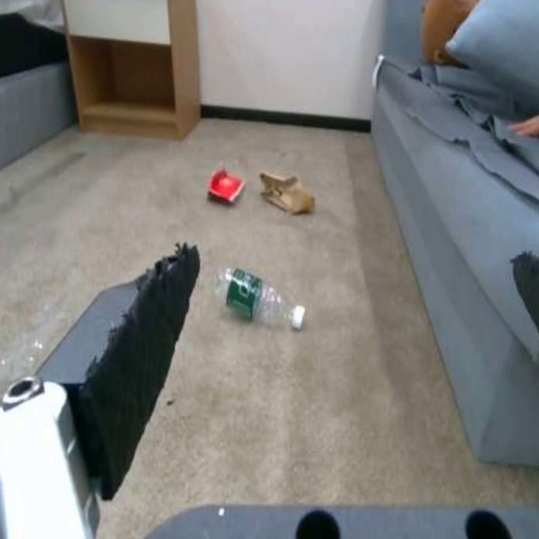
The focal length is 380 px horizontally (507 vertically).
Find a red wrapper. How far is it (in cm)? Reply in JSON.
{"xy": [226, 185], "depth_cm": 114.0}
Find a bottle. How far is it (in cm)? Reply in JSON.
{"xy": [259, 299], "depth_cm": 72.2}
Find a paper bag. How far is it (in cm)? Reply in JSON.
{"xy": [287, 192], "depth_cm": 111.7}
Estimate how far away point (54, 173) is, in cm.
118.3
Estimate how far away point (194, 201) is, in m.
1.119
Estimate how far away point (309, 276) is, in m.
0.881
